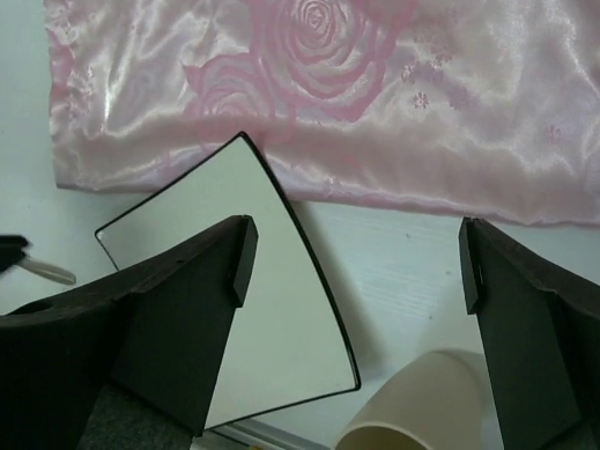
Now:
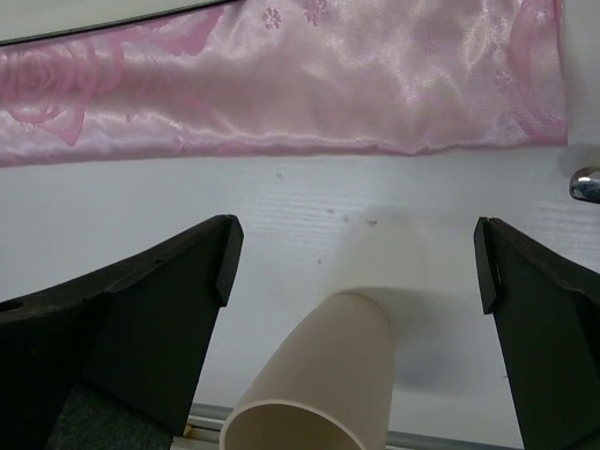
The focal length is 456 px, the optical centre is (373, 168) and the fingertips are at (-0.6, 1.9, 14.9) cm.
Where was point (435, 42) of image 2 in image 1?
[557, 133]
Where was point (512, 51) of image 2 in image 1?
out of view
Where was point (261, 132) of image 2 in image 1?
[399, 191]
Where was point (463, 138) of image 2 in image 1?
[575, 216]
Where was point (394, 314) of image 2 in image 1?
[484, 380]
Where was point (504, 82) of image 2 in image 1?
out of view
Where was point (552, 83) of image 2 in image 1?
out of view
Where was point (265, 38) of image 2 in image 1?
[413, 115]
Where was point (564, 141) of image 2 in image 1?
out of view
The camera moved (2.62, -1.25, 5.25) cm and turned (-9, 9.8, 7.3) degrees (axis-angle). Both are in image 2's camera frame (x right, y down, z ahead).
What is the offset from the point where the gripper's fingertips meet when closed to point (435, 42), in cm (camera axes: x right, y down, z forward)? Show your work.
In image 1: (557, 133)
Lens distortion: small
Without the rotation = (557, 133) rotated by (9, -9.8, -7.3) degrees = (465, 45)
Shift in x = 465 - 435 = 30 px
Pixels from centre = 465 - 373 = 92 px
Depth = (focal length × move right - pixels from centre × move ahead) / shift = (456 × 2.62 - 92 × 5.25) / 30 = (1194.72 - 483) / 30 = 711.72 / 30 = 23.7 cm
Right of the camera = (x - centre x) × depth / focal length = (435 - 373) × 23.7 / 456 = 3.2 cm
Down from the camera = (y - centre y) × depth / focal length = (42 - 168) × 23.7 / 456 = -6.5 cm
Offset = (right, down, depth) - fingertips = (3.2, -6.5, 23.7) - (-0.6, 1.9, 14.9) = (3.8, -8.4, 8.8) cm
Would the fingertips close on that exact spot? no
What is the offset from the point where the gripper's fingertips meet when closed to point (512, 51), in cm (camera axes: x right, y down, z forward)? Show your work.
In image 1: out of view, so can't triangulate
Depth ≈ 21.5 cm
Right of the camera = (x - centre x) × depth / focal length = (512 - 373) × 21.5 / 456 = 6.6 cm
Down from the camera = (y - centre y) × depth / focal length = (51 - 168) × 21.5 / 456 = -5.5 cm
Offset = (right, down, depth) - fingertips = (6.6, -5.5, 21.5) - (-0.6, 1.9, 14.9) = (7.2, -7.4, 6.6) cm
Would the fingertips close on that exact spot? no
